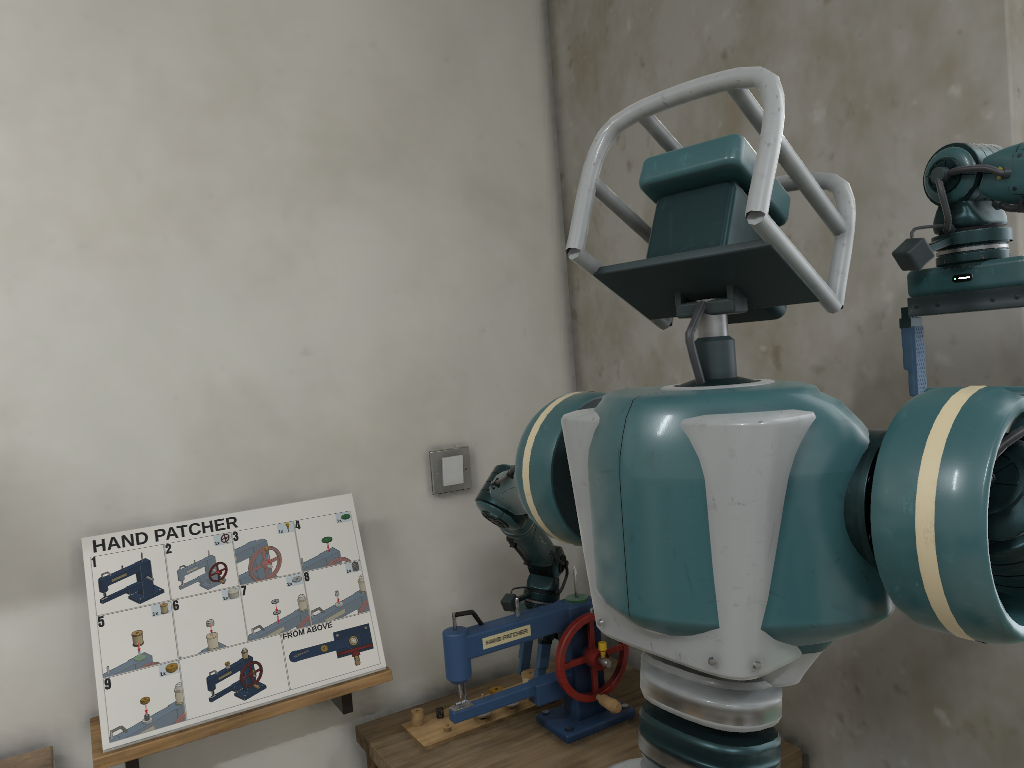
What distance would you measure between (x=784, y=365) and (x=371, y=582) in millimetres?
828

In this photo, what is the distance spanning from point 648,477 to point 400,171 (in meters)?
1.02

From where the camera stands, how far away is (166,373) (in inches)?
48.32

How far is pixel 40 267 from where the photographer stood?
3.738 ft

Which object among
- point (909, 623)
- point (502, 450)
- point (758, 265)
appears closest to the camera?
point (758, 265)

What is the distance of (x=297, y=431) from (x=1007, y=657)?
110.1cm

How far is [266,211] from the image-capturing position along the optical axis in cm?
131.1

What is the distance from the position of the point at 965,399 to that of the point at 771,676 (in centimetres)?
28.0

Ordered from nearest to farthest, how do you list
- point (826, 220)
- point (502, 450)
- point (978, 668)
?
point (826, 220) → point (978, 668) → point (502, 450)

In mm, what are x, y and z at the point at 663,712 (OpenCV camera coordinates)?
(138, 299, 684)

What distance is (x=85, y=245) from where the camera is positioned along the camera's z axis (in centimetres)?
117.0

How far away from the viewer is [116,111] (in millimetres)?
1194

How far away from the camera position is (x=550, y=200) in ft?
5.31

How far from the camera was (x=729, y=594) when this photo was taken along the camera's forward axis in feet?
1.89

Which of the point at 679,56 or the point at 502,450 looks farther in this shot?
the point at 502,450

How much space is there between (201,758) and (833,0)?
1.52m

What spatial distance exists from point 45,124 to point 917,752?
61.42 inches

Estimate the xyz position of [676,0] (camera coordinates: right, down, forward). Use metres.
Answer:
(0.283, -0.660, 1.292)

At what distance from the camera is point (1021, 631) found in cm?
49.5

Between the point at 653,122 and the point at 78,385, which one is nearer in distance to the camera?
the point at 653,122

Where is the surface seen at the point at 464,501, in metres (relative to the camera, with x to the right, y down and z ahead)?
(-0.095, 0.235, 1.504)

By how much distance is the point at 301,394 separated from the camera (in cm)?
133.9

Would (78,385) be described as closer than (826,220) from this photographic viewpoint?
No
